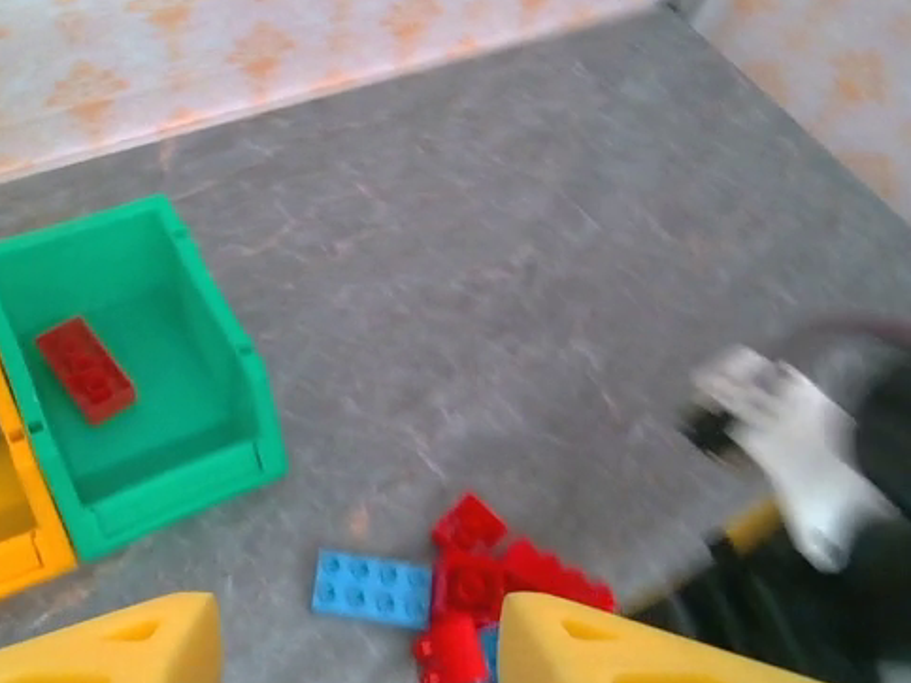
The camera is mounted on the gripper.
Q: If the camera wanted to lean toward the containers located at (x=17, y=444), which way would it lean, left or right?
A: left
Q: Suppose the image is cut in two down the middle and only the left piece is saved. Is the part of the green bin located at (x=180, y=472) in the saved piece?
A: yes
